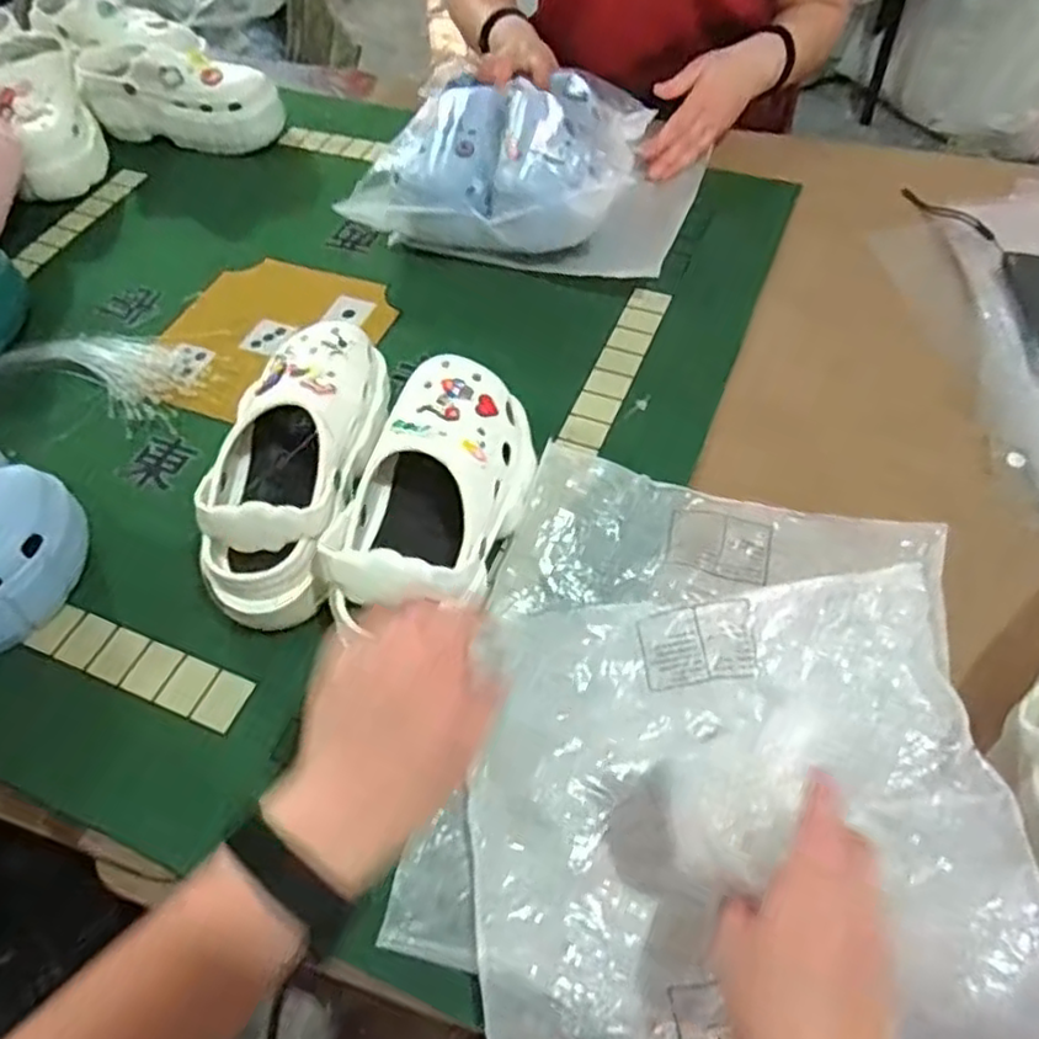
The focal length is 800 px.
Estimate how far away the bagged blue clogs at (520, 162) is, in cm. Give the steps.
Opposite edges: (386, 145), (690, 207)
True size ≈ 32.1 cm
Apparent size = √((690 - 386)² + (207 - 145)²) = 310 px
Depth = focal length · true size / apparent size = 800 · 32.1 / 310 = 82.8 cm
